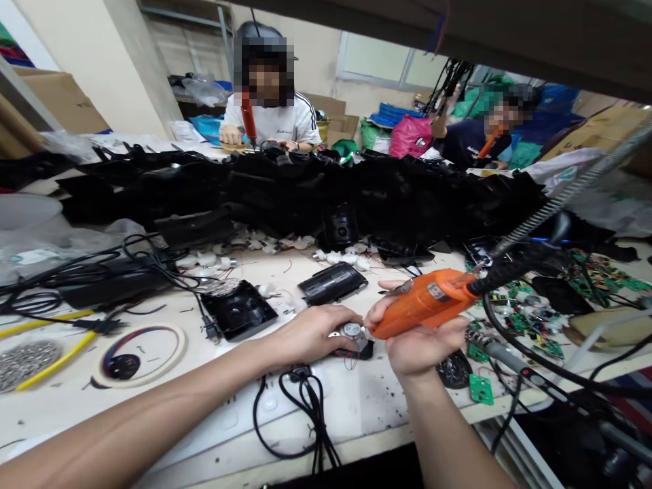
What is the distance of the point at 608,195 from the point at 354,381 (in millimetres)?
1072

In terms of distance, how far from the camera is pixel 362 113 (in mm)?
2454

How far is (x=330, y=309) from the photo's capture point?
0.994 feet

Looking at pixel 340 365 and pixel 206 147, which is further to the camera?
pixel 206 147

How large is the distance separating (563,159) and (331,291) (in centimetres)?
129.2

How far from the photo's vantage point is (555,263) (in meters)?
0.509

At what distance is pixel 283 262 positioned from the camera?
0.474 meters

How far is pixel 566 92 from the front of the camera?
5.673 ft

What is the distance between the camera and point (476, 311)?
0.381m

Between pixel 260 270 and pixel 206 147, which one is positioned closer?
pixel 260 270

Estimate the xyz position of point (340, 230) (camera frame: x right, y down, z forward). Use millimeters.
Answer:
(38, -44, 522)

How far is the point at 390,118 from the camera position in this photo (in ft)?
7.264

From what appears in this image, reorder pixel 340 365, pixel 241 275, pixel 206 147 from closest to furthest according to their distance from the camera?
pixel 340 365 < pixel 241 275 < pixel 206 147

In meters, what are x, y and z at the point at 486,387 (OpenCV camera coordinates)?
(0.239, 0.282, 0.296)

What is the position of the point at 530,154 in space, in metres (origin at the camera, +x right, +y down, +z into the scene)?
(2.501, -1.452, 2.335)

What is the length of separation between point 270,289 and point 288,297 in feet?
0.127

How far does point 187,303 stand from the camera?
394mm

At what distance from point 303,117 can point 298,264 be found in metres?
1.049

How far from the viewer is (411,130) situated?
6.307ft

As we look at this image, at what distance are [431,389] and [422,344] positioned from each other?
80mm

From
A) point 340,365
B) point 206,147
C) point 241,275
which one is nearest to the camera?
point 340,365

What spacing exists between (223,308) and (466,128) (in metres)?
1.645
